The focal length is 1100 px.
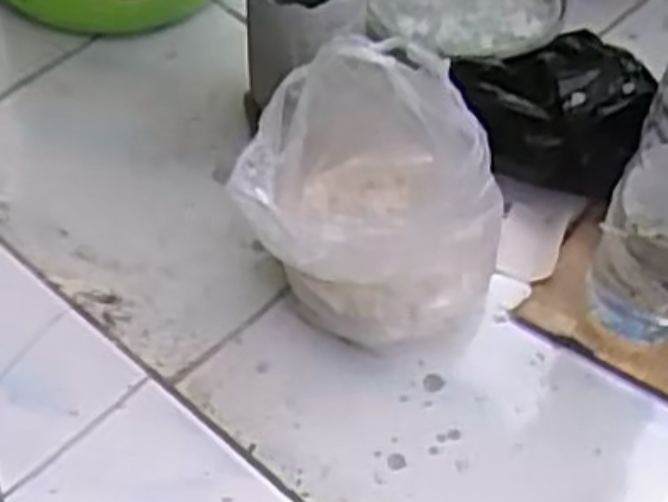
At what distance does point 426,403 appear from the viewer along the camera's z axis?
751 millimetres

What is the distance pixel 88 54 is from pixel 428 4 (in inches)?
12.23

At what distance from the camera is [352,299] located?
2.446 ft

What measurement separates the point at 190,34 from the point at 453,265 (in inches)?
14.83

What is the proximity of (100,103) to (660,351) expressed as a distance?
0.487m

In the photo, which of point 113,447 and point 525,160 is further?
point 525,160

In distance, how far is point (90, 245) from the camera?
2.750 feet

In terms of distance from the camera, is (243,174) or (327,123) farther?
(327,123)

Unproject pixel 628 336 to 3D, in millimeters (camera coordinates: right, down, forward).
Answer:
(213, 61, 789)

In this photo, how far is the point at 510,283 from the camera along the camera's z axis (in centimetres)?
83.4

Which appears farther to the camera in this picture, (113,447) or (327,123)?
(327,123)

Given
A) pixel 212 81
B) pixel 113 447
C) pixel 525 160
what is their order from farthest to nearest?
pixel 212 81, pixel 525 160, pixel 113 447

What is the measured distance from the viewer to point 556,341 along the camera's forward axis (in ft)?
2.611

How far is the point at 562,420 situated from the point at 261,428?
0.208 metres

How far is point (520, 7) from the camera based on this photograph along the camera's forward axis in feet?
3.442

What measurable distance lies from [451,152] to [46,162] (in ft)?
1.160

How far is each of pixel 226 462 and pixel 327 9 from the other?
0.356m

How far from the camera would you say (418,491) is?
0.718 m

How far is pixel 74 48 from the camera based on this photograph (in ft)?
3.275

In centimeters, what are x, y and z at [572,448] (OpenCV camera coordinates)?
(16.2, 13.4, 73.7)

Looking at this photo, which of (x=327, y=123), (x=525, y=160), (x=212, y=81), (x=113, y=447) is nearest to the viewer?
(x=113, y=447)

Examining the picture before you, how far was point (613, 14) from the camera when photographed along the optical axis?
106.7 centimetres

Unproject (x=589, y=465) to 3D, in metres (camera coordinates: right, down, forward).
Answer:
(0.172, 0.144, 0.727)
